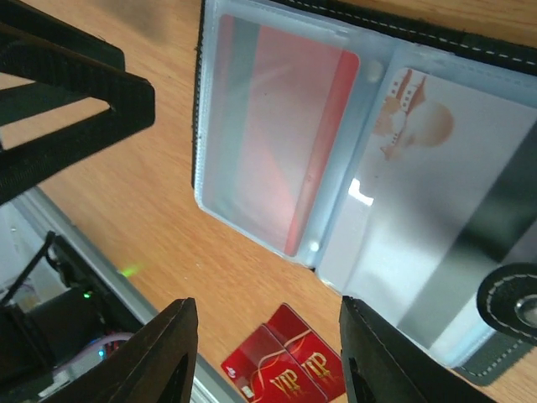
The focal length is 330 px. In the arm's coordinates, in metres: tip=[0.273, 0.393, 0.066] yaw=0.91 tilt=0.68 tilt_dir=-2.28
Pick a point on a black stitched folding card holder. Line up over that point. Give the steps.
Black stitched folding card holder: pixel (366, 138)
Spot straight below the gripper: (340, 251)
Error right in the picture ≈ 0.004 m
Error up in the picture ≈ 0.045 m
Picture right, in the arm's axes = (cos(yaw), sin(yaw)) = (cos(0.91), sin(0.91)) = (0.614, 0.790)
Picture up, in the arm's axes = (-sin(yaw), cos(yaw)) = (-0.790, 0.614)
Move = error right * picture right + error up * picture up = 0.004 * (0.614, 0.790) + 0.045 * (-0.790, 0.614) = (-0.033, 0.031) m
Target = tip + move = (0.273, 0.393) + (-0.033, 0.031) = (0.240, 0.424) m
Distance to move = sqrt((-0.033)^2 + 0.031^2) = 0.045 m
Lined up to begin with (within 0.02 m)? 0.045 >= 0.02, so no
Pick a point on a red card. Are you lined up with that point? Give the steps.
Red card: pixel (262, 368)
Spot straight below the gripper: (340, 251)
Error right in the picture ≈ -0.052 m
Error up in the picture ≈ -0.118 m
Picture right, in the arm's axes = (cos(yaw), sin(yaw)) = (cos(0.91), sin(0.91)) = (0.614, 0.790)
Picture up, in the arm's axes = (-sin(yaw), cos(yaw)) = (-0.790, 0.614)
Move = error right * picture right + error up * picture up = -0.052 * (0.614, 0.790) + (-0.118) * (-0.790, 0.614) = (0.061, -0.114) m
Target = tip + move = (0.273, 0.393) + (0.061, -0.114) = (0.334, 0.279) m
Distance to move = sqrt(0.061^2 + (-0.114)^2) = 0.129 m
Lined up (within 0.02 m)? 0.129 >= 0.02, so no
